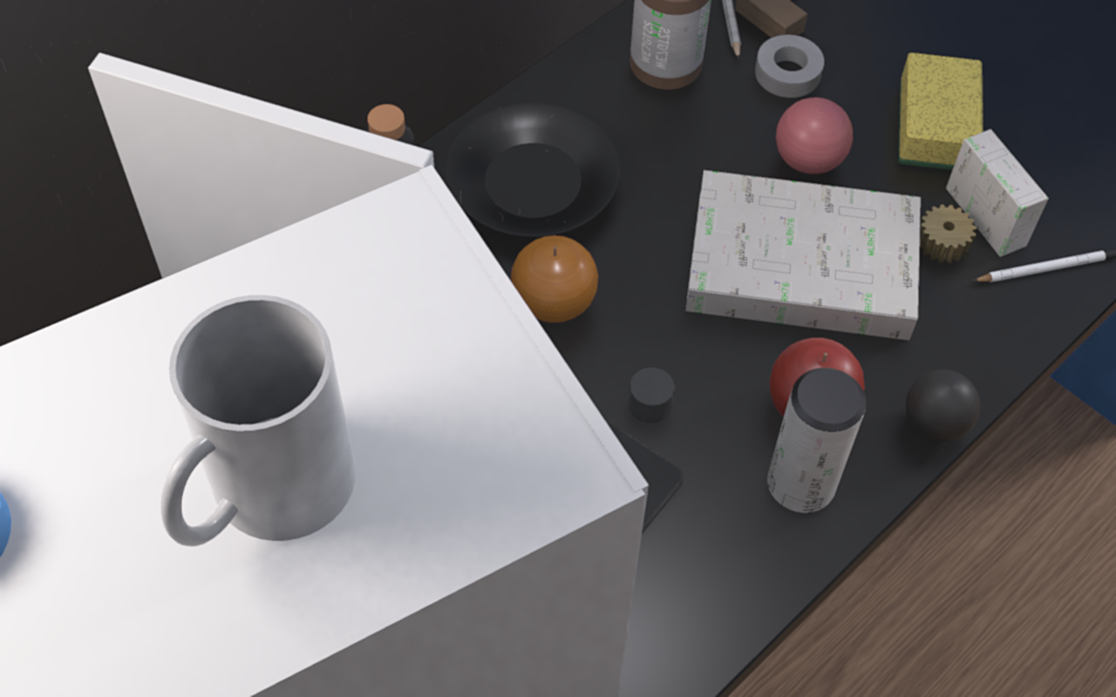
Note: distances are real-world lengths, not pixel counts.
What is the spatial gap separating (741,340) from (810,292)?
6.9 cm

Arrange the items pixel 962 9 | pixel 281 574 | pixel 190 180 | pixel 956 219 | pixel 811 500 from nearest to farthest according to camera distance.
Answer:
pixel 281 574, pixel 190 180, pixel 811 500, pixel 956 219, pixel 962 9

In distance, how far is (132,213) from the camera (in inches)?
61.30

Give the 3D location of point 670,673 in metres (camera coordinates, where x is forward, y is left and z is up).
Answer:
(1.084, -0.082, -0.236)

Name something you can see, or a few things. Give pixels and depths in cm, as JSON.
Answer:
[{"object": "book", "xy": [806, 255], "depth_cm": 125.2}, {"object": "box", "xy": [996, 192], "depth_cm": 126.3}]

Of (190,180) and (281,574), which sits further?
(190,180)

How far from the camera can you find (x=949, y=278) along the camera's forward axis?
1281 mm

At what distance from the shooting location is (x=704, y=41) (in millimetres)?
1375

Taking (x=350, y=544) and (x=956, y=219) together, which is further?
(x=956, y=219)

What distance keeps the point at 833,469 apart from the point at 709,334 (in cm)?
19.4

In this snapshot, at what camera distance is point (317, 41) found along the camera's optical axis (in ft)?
5.244

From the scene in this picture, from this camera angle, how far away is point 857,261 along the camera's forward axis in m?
1.250

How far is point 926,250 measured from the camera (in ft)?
4.227

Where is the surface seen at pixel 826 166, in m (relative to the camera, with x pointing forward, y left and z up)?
(1.307, -0.234, 0.159)

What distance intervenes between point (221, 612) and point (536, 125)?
70.7 centimetres

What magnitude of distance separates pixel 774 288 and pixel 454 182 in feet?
0.963

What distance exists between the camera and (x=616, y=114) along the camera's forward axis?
4.516 ft

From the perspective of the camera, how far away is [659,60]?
4.477ft
